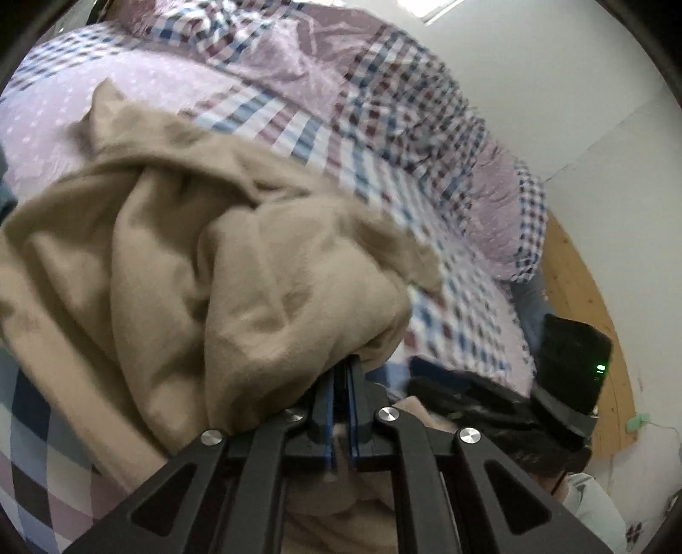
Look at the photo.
the beige garment seen at (221, 263) z distance from camera (centimeters): 8.9
the checked bedspread seen at (448, 306) camera range (centimeters): 36.2
distance camera to the rumpled quilt seen at (342, 71) (centimeters): 44.7
camera-to-spot at (333, 263) distance (centimeters): 10.5
deeper object, the spot at (293, 290) vs the spot at (469, 105): spot at (469, 105)
the spot at (313, 427)/the spot at (247, 117) closer to camera: spot at (313, 427)
measured depth of the spot at (544, 183) (centimeters): 115.1
